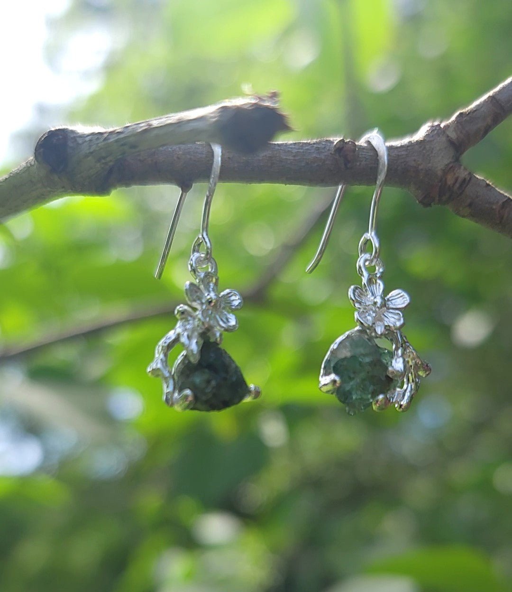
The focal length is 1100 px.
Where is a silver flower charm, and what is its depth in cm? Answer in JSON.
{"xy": [214, 303], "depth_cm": 14.1}
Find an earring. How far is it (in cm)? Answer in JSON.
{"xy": [374, 321], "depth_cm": 14.1}
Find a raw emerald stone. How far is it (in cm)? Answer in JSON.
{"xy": [359, 369], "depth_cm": 13.8}
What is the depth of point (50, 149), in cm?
12.6
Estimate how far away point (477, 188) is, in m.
0.133
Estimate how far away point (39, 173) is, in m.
0.128
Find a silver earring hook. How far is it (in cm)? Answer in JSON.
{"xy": [373, 208], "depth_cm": 14.3}
